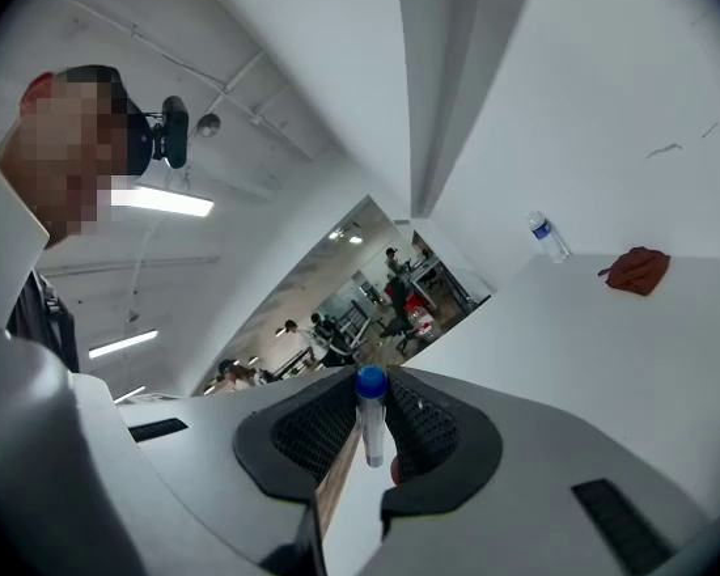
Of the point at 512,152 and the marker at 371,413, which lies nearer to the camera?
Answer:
the marker at 371,413
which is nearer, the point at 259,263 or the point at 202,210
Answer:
the point at 202,210
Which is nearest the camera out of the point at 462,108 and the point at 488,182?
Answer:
the point at 462,108
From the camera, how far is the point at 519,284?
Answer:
63.8cm
